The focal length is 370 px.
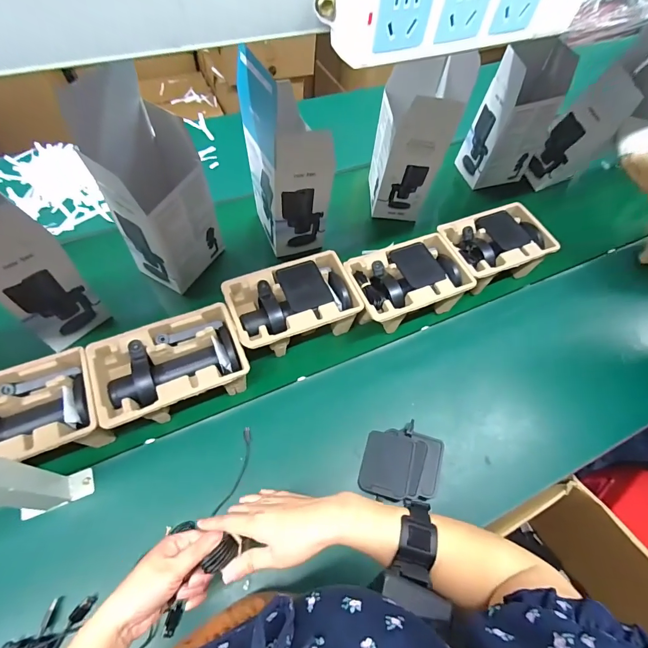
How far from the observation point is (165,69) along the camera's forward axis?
1.59m

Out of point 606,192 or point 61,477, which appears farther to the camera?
point 606,192

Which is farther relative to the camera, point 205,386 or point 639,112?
point 639,112

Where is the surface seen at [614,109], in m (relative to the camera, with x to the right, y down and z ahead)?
(0.647, -0.479, 0.821)

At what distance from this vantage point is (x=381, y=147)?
0.84 meters

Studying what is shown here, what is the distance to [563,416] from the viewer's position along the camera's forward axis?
2.334ft

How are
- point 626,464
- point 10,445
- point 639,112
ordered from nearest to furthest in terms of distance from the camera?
point 10,445, point 639,112, point 626,464

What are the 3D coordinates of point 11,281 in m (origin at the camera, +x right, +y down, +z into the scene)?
(-0.460, -0.063, 0.542)

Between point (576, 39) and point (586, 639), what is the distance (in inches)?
104.29

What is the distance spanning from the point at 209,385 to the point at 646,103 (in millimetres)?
1180

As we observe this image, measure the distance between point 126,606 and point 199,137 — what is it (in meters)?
1.05

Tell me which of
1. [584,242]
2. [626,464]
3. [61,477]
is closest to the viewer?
[61,477]

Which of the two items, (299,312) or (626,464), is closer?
(299,312)

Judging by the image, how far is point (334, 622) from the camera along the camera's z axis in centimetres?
23.9

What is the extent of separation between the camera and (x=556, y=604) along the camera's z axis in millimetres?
256

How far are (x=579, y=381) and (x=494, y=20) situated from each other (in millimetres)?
716

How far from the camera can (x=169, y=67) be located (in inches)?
62.70

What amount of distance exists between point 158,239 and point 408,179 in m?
0.54

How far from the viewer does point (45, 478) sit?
531 mm

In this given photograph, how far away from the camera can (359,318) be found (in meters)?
0.76

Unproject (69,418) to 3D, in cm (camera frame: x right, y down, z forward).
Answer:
(-37.3, 13.8, 54.0)

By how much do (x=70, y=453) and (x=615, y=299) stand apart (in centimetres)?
121.6

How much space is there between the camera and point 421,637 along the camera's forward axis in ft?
0.76
